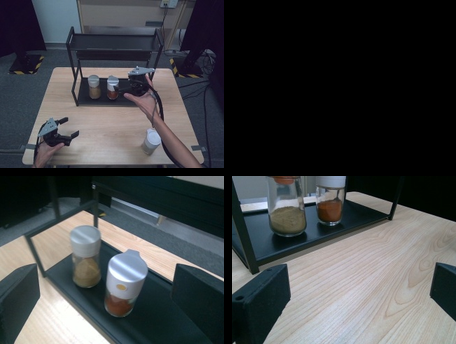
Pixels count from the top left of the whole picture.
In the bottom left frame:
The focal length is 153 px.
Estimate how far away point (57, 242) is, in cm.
52.6
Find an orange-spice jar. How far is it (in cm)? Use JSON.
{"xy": [125, 282], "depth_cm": 23.6}
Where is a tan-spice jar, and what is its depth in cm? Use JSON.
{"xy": [85, 256], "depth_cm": 30.2}
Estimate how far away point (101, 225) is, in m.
0.595
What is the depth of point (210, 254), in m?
1.384
